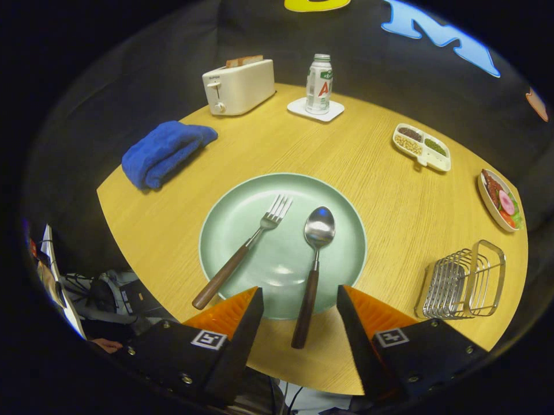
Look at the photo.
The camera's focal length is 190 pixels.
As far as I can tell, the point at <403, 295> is 16.9 cm from the camera.
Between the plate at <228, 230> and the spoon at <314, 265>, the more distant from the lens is the plate.
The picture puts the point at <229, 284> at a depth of 19.4 cm.
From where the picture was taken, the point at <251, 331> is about 10.1 cm away.
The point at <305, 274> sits 20.1 cm from the camera.
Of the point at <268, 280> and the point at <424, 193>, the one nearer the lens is the point at <268, 280>.
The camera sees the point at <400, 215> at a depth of 23.8 cm.
